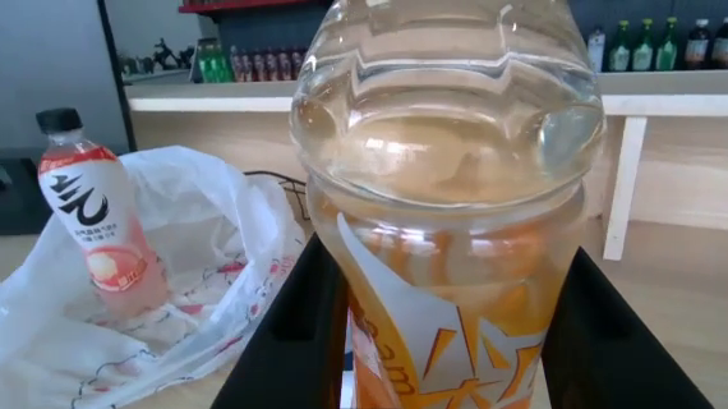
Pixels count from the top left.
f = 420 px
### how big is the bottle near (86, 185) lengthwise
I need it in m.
about 0.219 m

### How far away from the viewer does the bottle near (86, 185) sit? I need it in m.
about 0.391 m

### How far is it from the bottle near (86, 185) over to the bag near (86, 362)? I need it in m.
about 0.169 m

